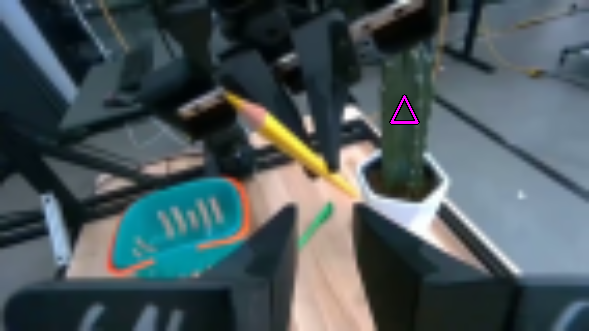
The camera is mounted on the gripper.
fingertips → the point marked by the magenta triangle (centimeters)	30.6
